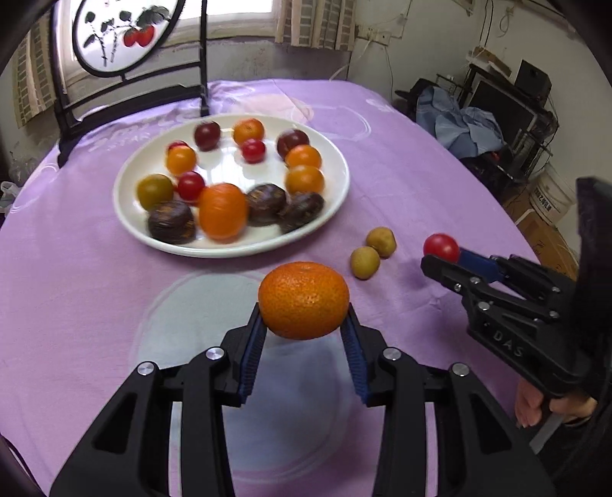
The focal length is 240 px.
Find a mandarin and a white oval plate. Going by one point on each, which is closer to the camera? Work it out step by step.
Mandarin: at (303, 300), depth ≈ 9.4 cm
White oval plate: at (333, 203), depth ≈ 19.9 cm
Comparison: 9.4 < 19.9
Closer to the camera: mandarin
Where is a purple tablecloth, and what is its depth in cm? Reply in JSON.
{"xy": [402, 184], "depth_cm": 27.9}
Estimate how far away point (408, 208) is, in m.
0.252
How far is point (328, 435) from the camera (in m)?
0.118
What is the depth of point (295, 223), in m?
0.176
